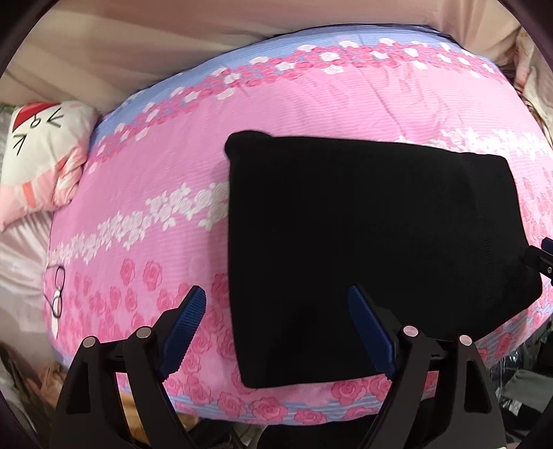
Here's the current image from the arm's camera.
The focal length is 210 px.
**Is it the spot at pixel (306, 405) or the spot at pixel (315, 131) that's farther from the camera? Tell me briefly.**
Probably the spot at pixel (315, 131).

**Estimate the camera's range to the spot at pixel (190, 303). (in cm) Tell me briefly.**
9.6 cm from the camera.

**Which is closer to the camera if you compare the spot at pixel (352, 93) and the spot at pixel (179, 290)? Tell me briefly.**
The spot at pixel (179, 290), it seems.

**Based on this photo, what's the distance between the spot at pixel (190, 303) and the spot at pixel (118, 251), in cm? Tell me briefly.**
Best guess: 27.3 cm.

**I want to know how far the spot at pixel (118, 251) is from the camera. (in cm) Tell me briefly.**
It's roughly 27.0 cm from the lens.

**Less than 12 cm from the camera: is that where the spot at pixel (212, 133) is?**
no

